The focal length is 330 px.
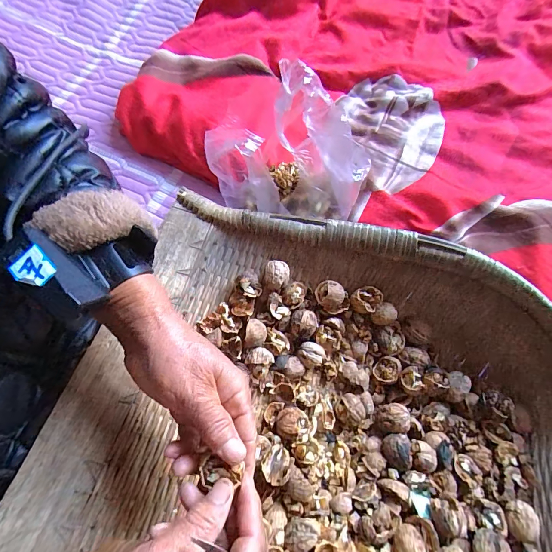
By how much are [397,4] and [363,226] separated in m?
0.453

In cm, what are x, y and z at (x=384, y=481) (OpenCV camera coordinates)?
(11.1, 21.0, 33.7)

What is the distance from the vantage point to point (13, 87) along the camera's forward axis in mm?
246

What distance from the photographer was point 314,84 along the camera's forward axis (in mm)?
298

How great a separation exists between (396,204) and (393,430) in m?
0.291

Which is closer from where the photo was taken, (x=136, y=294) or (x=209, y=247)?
(x=136, y=294)

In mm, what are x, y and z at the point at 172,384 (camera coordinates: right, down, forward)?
(-70, 73, 223)

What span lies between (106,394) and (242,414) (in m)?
0.135

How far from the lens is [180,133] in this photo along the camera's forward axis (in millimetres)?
513

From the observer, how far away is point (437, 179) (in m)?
0.477

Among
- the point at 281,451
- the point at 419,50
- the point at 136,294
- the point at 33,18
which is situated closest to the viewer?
the point at 136,294

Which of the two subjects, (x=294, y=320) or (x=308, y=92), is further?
(x=294, y=320)

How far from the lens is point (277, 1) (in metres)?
0.569

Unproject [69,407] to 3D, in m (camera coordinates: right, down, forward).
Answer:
(-0.176, 0.112, 0.283)

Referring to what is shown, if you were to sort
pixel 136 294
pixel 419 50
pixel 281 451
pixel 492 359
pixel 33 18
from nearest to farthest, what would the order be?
pixel 136 294 < pixel 281 451 < pixel 492 359 < pixel 419 50 < pixel 33 18

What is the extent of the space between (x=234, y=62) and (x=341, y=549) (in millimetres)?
664

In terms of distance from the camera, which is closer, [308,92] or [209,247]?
[308,92]

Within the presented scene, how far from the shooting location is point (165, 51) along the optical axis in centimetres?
56.5

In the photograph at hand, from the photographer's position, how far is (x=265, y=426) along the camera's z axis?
0.341 m

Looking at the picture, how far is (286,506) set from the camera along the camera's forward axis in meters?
0.315

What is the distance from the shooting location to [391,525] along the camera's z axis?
320mm

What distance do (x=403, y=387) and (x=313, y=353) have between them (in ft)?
0.376

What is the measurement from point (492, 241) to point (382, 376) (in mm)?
246
